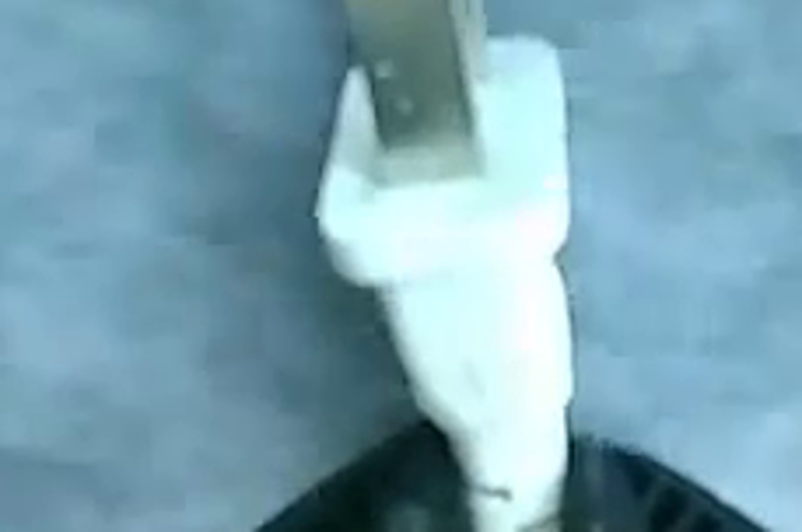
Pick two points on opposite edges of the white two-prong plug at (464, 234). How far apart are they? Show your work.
True size ≈ 1.4 cm
Edge pixels: (323, 234), (565, 234)
Size in pixels = 565 − 323 = 242 px
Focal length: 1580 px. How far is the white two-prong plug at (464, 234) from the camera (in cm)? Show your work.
Distance from the camera = focal length × true size ÷ size in pixels = 1580 × 1.4 ÷ 242 = 9.1 cm
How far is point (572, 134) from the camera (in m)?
0.110
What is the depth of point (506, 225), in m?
0.091
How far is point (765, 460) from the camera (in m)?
0.121
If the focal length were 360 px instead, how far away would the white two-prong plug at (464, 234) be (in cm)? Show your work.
Distance from the camera = focal length × true size ÷ size in pixels = 360 × 1.4 ÷ 242 = 2.1 cm
